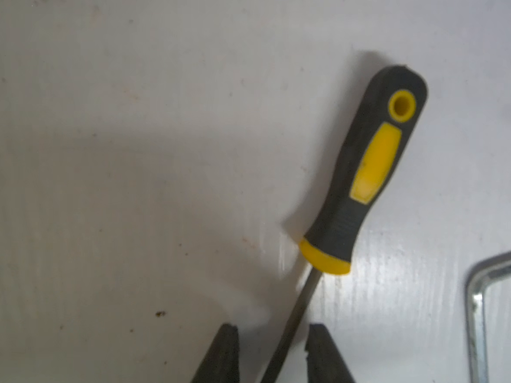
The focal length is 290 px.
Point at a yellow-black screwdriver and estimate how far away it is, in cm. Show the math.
Position in the image: (394, 98)
Endpoints: (300, 242), (350, 264)
Apparent size = sqrt((350 - 300)^2 + (264 - 242)^2) = 55 px
Physical size ≈ 1.7 cm
Distance from the camera = focal length * physical size / apparent size = 290 * 1.7 / 55 = 9.0 cm
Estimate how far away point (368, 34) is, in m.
0.091
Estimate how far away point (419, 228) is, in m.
0.103
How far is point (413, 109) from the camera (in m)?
0.084
